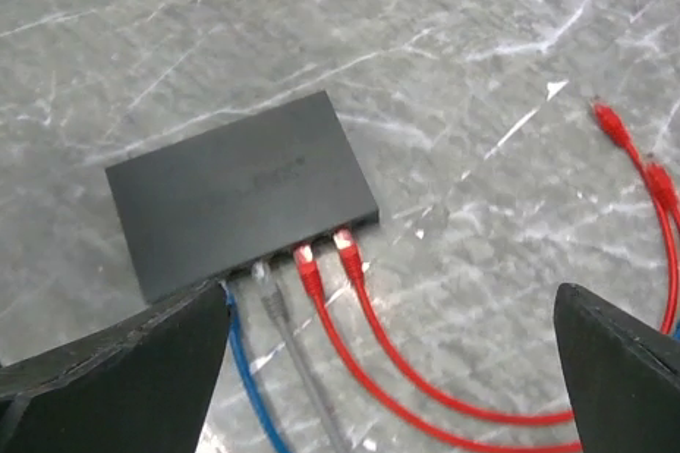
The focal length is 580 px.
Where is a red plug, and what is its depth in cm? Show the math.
Location: (608, 119)
Endpoints: (593, 105), (631, 144)
Size in pixels = √((631 - 593)² + (144 - 105)²) = 54 px
True size ≈ 4.1 cm
Depth = focal length × true size / size in pixels = 580 × 4.1 / 54 = 44.0 cm
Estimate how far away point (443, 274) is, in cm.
39.7
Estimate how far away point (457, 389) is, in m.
0.372
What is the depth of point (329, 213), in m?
0.381
